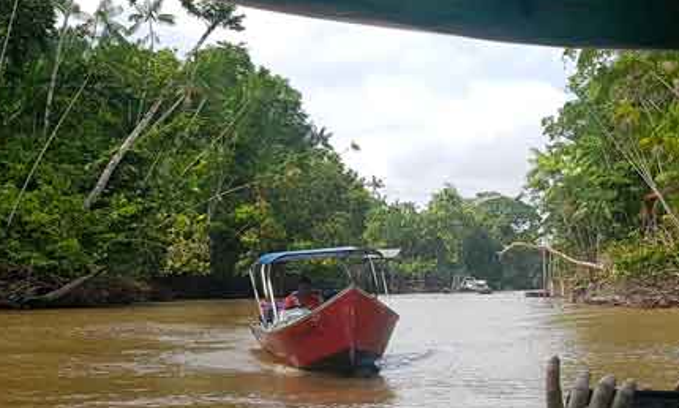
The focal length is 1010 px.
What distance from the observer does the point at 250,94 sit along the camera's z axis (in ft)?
123

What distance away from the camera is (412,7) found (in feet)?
5.67

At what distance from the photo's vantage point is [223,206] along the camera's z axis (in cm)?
3682

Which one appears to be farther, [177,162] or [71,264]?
[177,162]

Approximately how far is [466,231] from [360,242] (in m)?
14.5

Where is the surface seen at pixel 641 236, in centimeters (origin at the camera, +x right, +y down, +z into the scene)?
(839, 89, 2736)

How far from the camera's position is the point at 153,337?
54.3 ft

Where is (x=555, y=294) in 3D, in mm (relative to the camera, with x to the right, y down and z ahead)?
(7559, 3181, 34770)

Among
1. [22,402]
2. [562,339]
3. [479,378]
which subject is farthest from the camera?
[562,339]

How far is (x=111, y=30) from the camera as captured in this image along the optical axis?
3084cm

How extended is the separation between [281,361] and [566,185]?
20.7m

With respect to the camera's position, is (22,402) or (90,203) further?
(90,203)

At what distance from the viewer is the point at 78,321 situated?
2074 cm

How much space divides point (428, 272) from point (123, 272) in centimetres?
2832

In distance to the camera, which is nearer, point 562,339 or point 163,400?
point 163,400

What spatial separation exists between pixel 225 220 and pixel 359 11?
34733mm

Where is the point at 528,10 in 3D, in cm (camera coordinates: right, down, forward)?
(31, -32, 166)

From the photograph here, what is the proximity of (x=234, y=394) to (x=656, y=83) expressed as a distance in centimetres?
1770

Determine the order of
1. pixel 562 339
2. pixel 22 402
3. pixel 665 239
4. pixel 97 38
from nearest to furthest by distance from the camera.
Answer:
pixel 22 402, pixel 562 339, pixel 665 239, pixel 97 38

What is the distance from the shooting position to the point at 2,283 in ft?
83.4

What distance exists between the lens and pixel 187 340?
16.2 metres

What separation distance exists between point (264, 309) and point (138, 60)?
63.4 feet

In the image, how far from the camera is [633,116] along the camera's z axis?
77.0 ft
